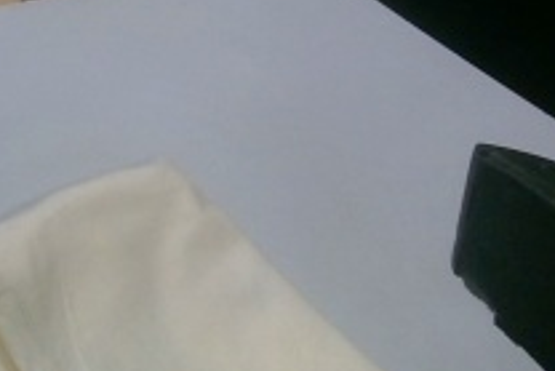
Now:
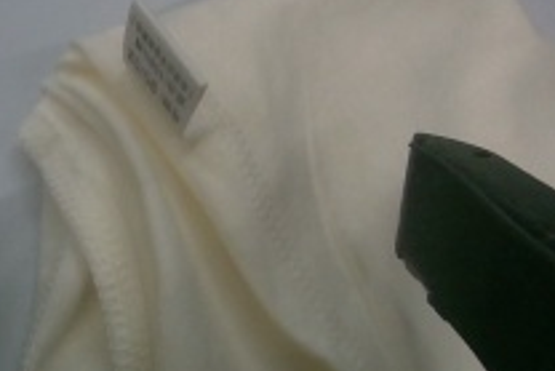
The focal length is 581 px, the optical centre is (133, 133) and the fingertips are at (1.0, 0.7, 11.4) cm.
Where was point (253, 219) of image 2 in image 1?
[24, 337]
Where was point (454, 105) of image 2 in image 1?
[153, 260]
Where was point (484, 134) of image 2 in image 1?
[169, 274]
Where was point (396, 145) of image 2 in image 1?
[113, 287]
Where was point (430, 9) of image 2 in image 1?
[137, 206]
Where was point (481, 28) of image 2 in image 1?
[169, 212]
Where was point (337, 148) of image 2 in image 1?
[79, 293]
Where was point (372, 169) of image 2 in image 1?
[99, 302]
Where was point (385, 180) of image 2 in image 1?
[106, 307]
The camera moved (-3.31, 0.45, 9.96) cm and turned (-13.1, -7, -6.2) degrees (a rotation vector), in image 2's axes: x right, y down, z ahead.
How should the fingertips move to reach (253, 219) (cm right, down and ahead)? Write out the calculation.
Match in image 1: (24, 337)
Lens distortion: small
With the camera's turn undone = (24, 337) rotated by (13.1, 7, 6.2) degrees = (87, 186)
Shift in x = 87 − 253 = -166 px
Pixels from centre = 87 − 133 = -46 px
Depth = (focal length × move right − pixels from centre × move ahead) / shift = (581 × (-3.31) − (-46) × 9.96) / (-166) = (-1923.11 − (-458.16)) / (-166) = -1464.95 / (-166) = 8.8 cm
Right of the camera = (x − centre x) × depth / focal length = (253 − 133) × 8.8 / 581 = 1.8 cm
Down from the camera = (y − centre y) × depth / focal length = (219 − 133) × 8.8 / 581 = 1.3 cm
From the fingertips = (right, down, depth) − fingertips = (1.8, 1.3, 8.8) − (1.0, 0.7, 11.4) = (0.8, 0.6, -2.6) cm
Between the fingers? maybe
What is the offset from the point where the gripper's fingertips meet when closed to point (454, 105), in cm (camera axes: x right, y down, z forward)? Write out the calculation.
Match in image 1: (153, 260)
Lens distortion: small
With the camera's turn undone = (153, 260) rotated by (13.1, 7, 6.2) degrees = (217, 131)
Shift in x = 217 − 454 = -237 px
Pixels from centre = 217 − 133 = 84 px
Depth = (focal length × move right − pixels from centre × move ahead) / shift = (581 × (-3.31) − 84 × 9.96) / (-237) = (-1923.11 − 836.64) / (-237) = -2759.75 / (-237) = 11.6 cm
Right of the camera = (x − centre x) × depth / focal length = (454 − 133) × 11.6 / 581 = 6.4 cm
Down from the camera = (y − centre y) × depth / focal length = (105 − 133) × 11.6 / 581 = -0.6 cm
From the fingertips = (right, down, depth) − fingertips = (6.4, -0.6, 11.6) − (1.0, 0.7, 11.4) = (5.4, -1.3, 0.2) cm
Between the fingers? no
